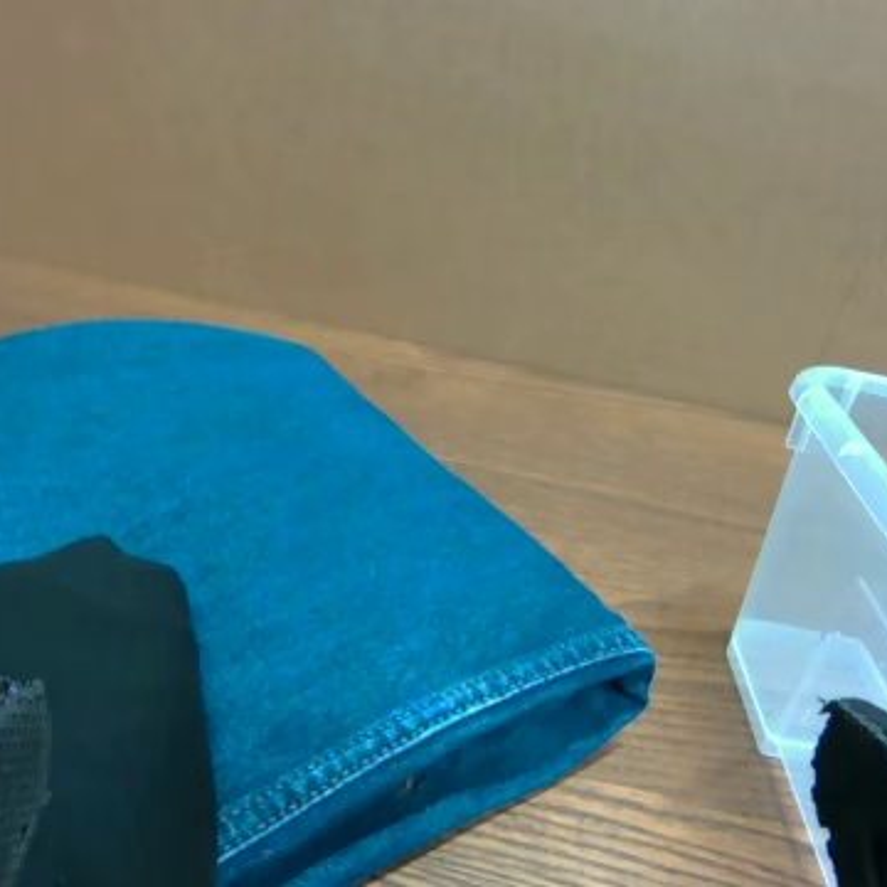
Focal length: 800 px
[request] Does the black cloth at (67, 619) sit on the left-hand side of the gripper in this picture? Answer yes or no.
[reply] yes
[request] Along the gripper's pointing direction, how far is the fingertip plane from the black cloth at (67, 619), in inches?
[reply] 3.8 inches
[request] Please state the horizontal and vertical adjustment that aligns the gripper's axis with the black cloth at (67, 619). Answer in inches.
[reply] left 3.7 inches and down 2.4 inches
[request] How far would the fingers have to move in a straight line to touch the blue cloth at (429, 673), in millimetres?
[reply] 166 millimetres
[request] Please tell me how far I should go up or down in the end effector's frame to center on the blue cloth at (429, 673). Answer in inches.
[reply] down 4.2 inches
